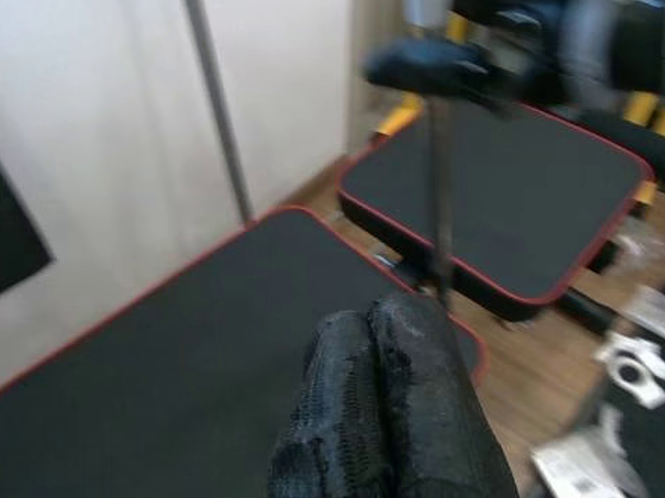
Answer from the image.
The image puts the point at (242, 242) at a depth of 596 millimetres.
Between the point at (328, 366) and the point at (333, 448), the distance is 13 millimetres.
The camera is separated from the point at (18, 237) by 682 millimetres.
